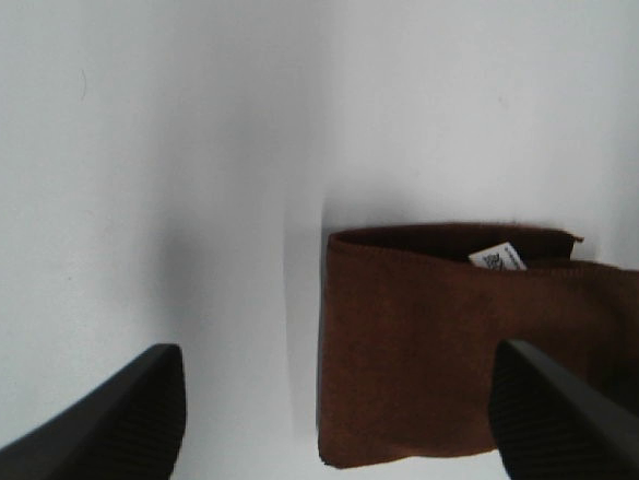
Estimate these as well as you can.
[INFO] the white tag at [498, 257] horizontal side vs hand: Right.
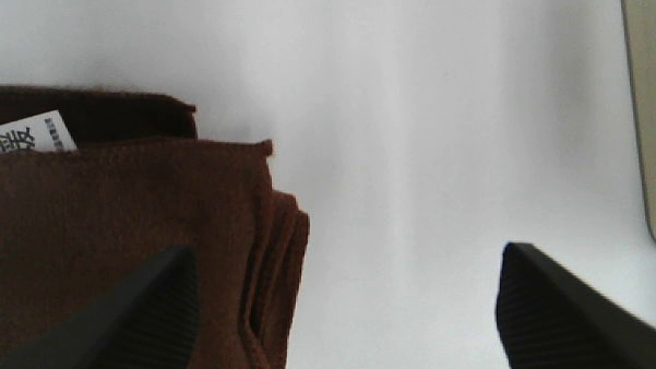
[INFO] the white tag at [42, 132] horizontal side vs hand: Left.
